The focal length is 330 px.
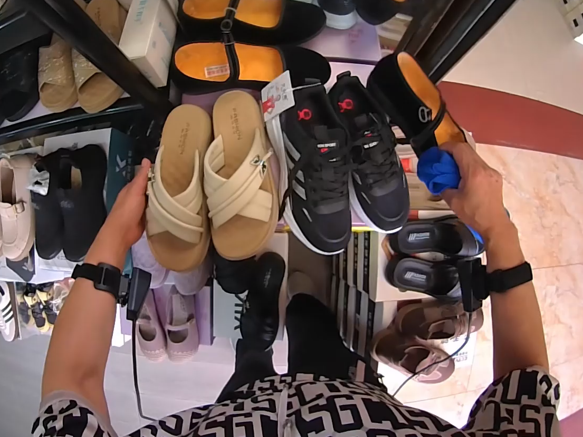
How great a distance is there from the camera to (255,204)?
1.444 ft

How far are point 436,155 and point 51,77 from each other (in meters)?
0.592

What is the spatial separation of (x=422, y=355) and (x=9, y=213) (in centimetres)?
93.8

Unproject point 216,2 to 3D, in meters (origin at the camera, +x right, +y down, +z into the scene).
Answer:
(-0.116, -0.366, 0.447)

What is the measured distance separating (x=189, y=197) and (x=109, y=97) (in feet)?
0.708

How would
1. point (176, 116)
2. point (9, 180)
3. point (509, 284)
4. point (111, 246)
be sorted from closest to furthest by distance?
point (509, 284) → point (111, 246) → point (176, 116) → point (9, 180)

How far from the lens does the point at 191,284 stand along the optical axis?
2.199ft

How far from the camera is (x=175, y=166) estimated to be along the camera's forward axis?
45.7 centimetres

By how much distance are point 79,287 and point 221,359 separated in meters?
0.961

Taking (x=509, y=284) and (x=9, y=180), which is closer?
(x=509, y=284)

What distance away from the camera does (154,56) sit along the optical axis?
0.370 m

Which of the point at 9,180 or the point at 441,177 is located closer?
the point at 441,177

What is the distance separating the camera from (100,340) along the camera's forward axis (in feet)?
1.027

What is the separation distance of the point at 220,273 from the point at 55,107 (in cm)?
46.9

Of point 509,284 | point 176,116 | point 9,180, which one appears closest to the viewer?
point 509,284

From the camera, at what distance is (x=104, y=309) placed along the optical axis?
0.337 metres

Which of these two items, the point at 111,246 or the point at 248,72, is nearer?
the point at 111,246

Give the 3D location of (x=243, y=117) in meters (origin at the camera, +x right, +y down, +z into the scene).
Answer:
(-0.069, -0.150, 0.460)

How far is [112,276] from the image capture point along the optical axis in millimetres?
364

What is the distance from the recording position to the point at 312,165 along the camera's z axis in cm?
41.1

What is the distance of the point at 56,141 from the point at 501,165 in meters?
1.755

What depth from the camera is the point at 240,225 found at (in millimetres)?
455

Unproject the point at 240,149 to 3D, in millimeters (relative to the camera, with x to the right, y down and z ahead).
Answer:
(-73, -100, 462)
